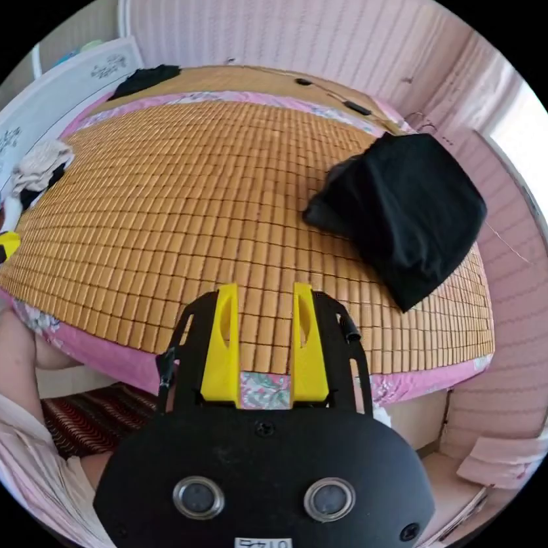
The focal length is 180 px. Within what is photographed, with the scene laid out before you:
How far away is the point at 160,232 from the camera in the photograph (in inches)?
11.44

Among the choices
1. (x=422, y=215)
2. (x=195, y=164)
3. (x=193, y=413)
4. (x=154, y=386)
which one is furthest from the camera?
(x=195, y=164)

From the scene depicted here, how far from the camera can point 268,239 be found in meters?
0.312

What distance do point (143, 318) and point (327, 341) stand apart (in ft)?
0.898

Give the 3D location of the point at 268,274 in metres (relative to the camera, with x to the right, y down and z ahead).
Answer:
(-0.009, 0.000, 0.289)

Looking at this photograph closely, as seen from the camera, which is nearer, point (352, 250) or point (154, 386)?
point (154, 386)

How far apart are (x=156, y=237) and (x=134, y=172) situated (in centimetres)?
24.2

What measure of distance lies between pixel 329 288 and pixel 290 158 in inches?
13.02

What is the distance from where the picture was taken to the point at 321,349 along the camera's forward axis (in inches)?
2.90

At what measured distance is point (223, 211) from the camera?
0.321m

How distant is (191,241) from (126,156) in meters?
0.401

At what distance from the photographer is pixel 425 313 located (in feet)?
1.023

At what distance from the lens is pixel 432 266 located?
266mm

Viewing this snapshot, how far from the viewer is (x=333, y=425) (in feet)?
0.138

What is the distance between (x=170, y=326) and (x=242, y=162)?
14.81 inches

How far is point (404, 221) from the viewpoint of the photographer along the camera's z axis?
294 mm

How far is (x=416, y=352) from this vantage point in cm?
27.8

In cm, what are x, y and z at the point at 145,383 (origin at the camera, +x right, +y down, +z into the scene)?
(-19.1, 16.1, 20.4)

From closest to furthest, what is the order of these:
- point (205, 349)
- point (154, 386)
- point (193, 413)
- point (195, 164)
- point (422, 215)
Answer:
1. point (193, 413)
2. point (205, 349)
3. point (154, 386)
4. point (422, 215)
5. point (195, 164)

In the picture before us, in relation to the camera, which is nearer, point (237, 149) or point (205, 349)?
point (205, 349)

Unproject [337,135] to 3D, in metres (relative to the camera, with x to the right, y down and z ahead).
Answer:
(0.218, -0.473, 0.514)

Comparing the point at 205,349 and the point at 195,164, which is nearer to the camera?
the point at 205,349

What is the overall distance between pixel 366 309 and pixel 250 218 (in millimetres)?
259
